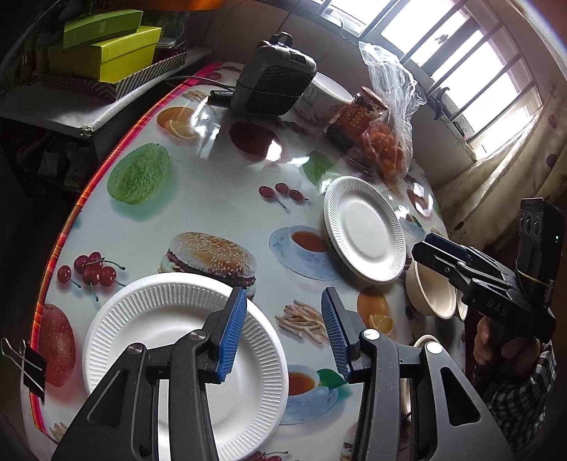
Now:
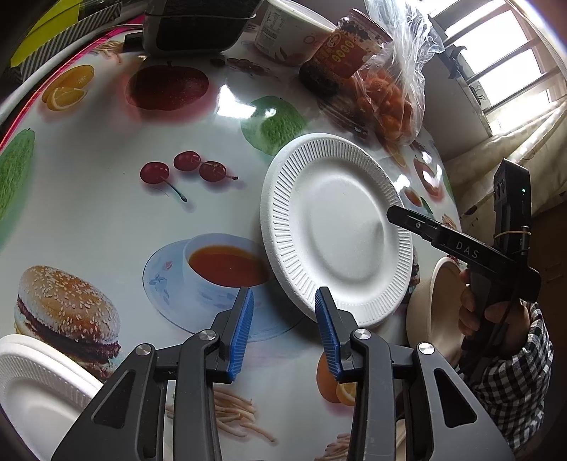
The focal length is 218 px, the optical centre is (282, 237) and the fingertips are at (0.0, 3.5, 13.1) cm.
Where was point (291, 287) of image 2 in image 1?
[342, 253]
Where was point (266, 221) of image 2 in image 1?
[328, 220]
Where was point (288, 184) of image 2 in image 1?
[335, 204]
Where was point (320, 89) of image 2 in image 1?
[341, 143]
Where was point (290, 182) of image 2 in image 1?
[335, 203]
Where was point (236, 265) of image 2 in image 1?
[314, 241]
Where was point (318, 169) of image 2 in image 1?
[347, 196]
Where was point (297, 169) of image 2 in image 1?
[338, 196]
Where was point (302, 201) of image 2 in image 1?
[341, 212]
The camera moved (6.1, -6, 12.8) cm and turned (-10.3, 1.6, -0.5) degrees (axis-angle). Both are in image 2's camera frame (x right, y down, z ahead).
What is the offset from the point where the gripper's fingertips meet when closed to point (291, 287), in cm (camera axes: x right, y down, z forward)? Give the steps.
In image 1: (342, 253)
Lens distortion: small
Without the rotation = (342, 253) rotated by (10.3, -1.6, 0.5) degrees = (336, 214)
Shift in y = 214 - 287 = -73 px
Pixels from centre = 214 - 237 = -23 px
Depth = (focal length · move down - pixels from centre · move ahead) / shift = (218 · (-6) - (-23) · 12.8) / (-73) = (-1308 - (-294.4)) / (-73) = -1013.6 / (-73) = 13.9 cm
Right of the camera = (x - centre x) · depth / focal length = (291 - 282) · 13.9 / 218 = 0.6 cm
Down from the camera = (y - centre y) · depth / focal length = (287 - 237) · 13.9 / 218 = 3.2 cm
Offset = (right, down, depth) - fingertips = (0.6, 3.2, 13.9) - (0.0, 3.5, 13.1) = (0.6, -0.3, 0.8) cm
Would closing now pinch that exact spot? maybe
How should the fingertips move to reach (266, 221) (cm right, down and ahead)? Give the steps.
In image 1: (328, 220)
Lens distortion: small
Without the rotation = (328, 220) rotated by (10.3, -1.6, 0.5) degrees = (323, 180)
Shift in x = 323 - 266 = 57 px
Pixels from centre = 323 - 282 = 41 px
Depth = (focal length · move right - pixels from centre · move ahead) / shift = (218 · 6.1 - 41 · 12.8) / 57 = (1329.8 - 524.8) / 57 = 805 / 57 = 14.1 cm
Right of the camera = (x - centre x) · depth / focal length = (266 - 282) · 14.1 / 218 = -1.0 cm
Down from the camera = (y - centre y) · depth / focal length = (221 - 237) · 14.1 / 218 = -1.0 cm
Offset = (right, down, depth) - fingertips = (-1.0, -1.0, 14.1) - (0.0, 3.5, 13.1) = (-1.0, -4.5, 1.0) cm
Would closing now pinch that exact spot? no
